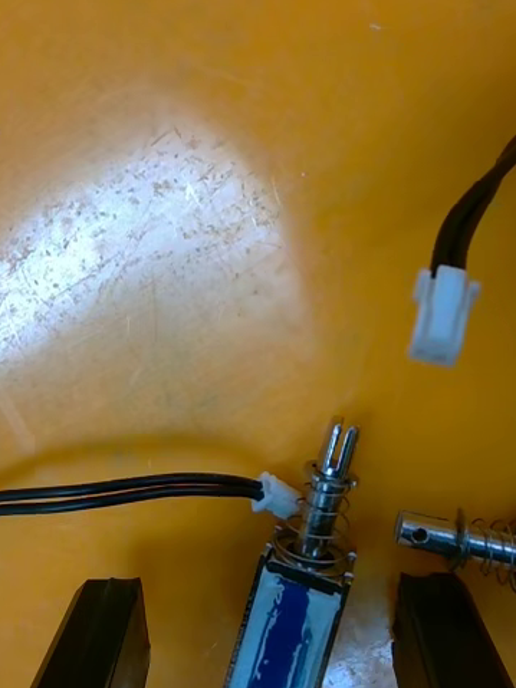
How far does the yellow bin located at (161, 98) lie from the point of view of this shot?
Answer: 0.095 meters
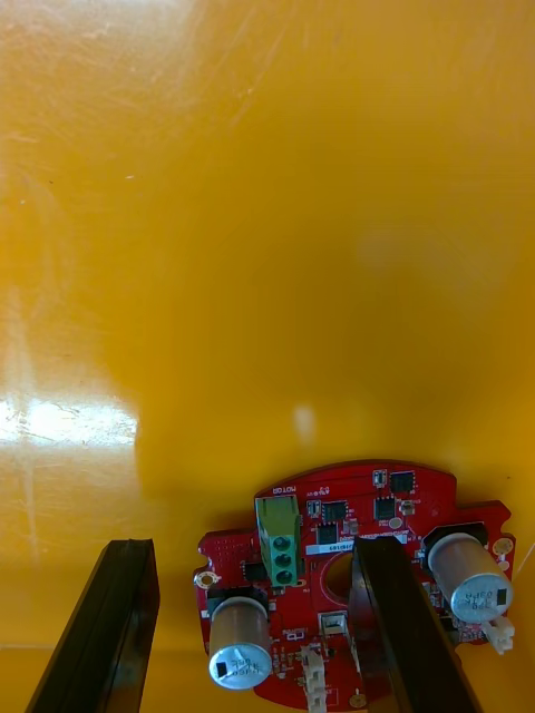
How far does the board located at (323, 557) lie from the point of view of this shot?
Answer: 0.119 meters
